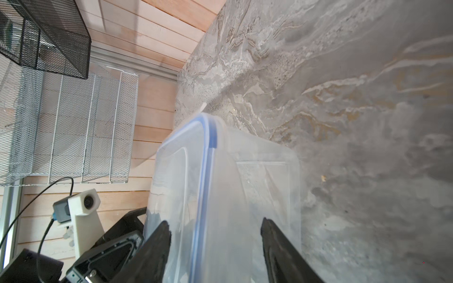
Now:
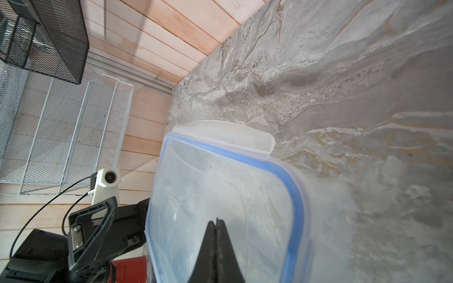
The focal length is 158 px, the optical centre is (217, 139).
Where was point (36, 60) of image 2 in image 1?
[47, 61]
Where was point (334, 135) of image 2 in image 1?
[332, 89]
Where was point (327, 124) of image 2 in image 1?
[325, 79]
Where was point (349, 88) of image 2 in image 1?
[351, 28]
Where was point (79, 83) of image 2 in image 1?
[86, 77]
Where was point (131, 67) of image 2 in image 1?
[135, 57]
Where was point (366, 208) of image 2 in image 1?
[369, 170]
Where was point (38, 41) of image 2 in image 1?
[47, 43]
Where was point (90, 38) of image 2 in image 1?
[91, 31]
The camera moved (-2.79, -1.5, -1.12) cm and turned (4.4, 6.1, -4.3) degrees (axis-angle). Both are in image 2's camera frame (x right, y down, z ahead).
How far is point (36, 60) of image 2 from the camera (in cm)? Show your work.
Match in image 1: (47, 61)
Lens distortion: small, but non-square pixels can throw off triangulation
Depth: about 37.2 cm
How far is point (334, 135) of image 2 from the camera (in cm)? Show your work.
Match in image 1: (332, 89)
Lens distortion: small
With the camera's turn undone = (332, 89) rotated by (-4.4, -6.1, 4.3) degrees = (309, 112)
Shift in x = 309 - 334 = -25 px
Pixels from centre = 309 - 217 = 92 px
Depth = (focal length * move right - pixels from centre * move ahead) / shift = (158 * (-2.79) - 92 * (-1.12)) / (-25) = (-440.82 - (-103.04)) / (-25) = -337.78 / (-25) = 13.5 cm
